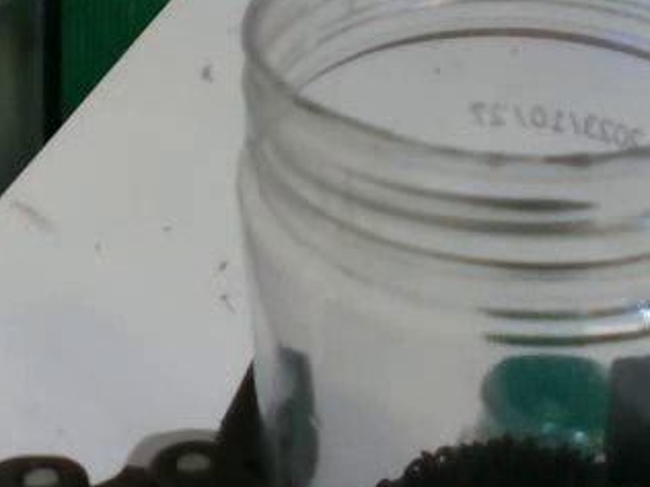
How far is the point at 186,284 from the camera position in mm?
442

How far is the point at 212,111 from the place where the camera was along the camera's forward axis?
529 millimetres

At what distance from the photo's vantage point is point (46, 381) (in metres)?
0.398

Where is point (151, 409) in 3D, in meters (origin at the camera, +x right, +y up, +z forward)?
(-0.055, -0.053, 0.395)

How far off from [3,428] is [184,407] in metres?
0.057

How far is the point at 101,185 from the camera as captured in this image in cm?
48.0

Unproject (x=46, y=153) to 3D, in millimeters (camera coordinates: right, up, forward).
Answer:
(-112, 36, 491)

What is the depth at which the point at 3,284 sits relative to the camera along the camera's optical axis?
0.430 meters

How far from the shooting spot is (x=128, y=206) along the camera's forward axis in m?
0.472

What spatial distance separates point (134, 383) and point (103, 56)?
1.538ft

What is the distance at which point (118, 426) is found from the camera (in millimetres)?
388

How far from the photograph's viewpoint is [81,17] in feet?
2.673

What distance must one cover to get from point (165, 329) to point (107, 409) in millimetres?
41

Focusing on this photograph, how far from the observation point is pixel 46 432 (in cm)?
38.2

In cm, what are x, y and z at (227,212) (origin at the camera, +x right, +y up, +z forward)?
(-3.8, 1.2, 47.8)

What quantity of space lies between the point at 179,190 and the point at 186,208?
0.46 inches

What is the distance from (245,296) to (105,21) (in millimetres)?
420
